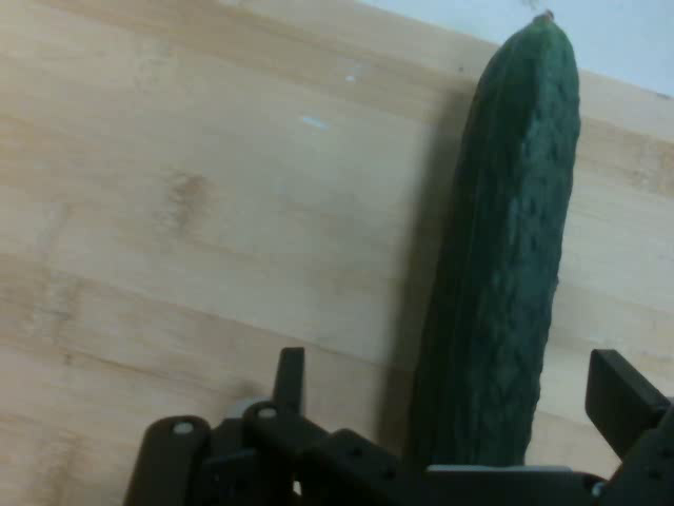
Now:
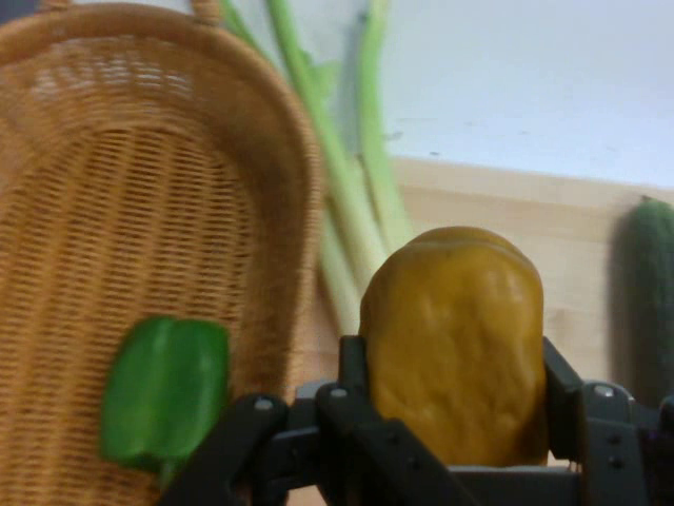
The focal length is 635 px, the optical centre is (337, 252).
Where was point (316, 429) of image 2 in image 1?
moved
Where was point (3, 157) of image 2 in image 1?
out of view
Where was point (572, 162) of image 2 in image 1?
out of view
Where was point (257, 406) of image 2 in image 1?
on the gripper
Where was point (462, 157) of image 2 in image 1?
out of view
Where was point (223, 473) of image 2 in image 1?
on the gripper
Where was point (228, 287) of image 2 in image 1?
out of view
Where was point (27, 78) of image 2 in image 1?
out of view
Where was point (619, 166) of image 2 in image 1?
out of view
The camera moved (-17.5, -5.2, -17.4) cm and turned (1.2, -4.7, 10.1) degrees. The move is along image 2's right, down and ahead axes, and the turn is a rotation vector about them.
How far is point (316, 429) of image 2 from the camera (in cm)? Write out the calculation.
Match in image 1: it moved, so can't triangulate
Depth by eye ≈ 13.1 cm
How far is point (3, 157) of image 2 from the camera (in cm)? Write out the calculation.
Match in image 1: out of view, so can't triangulate
Depth by eye ≈ 42.1 cm
